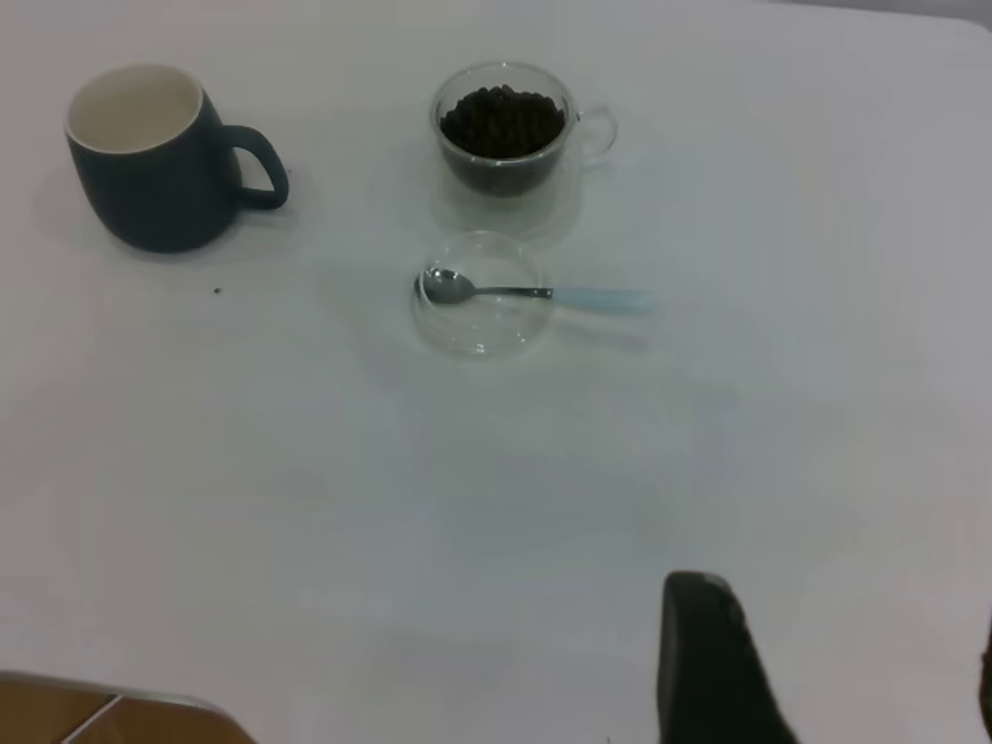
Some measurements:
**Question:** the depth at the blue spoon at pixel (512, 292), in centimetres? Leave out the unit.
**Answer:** 57

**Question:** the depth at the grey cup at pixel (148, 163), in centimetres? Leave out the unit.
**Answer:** 53

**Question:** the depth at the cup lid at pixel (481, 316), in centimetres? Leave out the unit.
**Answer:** 56

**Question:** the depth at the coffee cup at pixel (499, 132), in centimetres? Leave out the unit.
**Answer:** 56

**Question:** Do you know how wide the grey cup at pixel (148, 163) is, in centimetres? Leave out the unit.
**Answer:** 9

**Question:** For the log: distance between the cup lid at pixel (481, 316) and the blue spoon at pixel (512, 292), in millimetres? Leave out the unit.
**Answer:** 26

